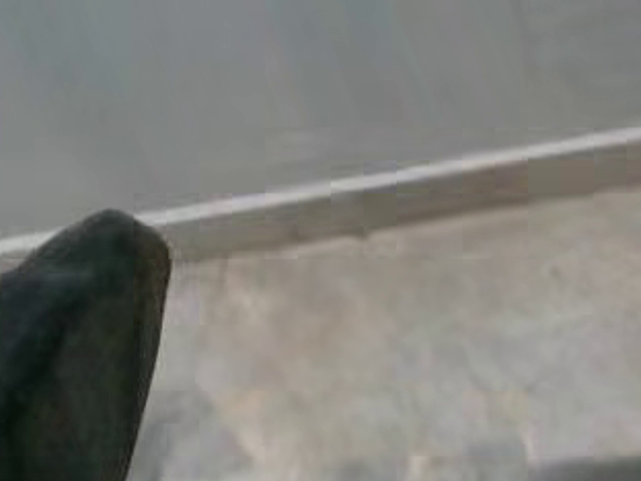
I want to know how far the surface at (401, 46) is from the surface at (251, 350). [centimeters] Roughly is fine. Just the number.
40

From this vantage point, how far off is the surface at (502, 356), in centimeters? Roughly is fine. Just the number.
90

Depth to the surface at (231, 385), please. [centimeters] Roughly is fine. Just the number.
98

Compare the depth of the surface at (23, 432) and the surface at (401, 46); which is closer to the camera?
surface at (23, 432)

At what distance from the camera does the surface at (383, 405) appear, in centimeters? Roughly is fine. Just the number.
91

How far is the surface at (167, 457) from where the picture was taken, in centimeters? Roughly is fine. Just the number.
95

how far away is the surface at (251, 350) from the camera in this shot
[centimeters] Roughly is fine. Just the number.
100

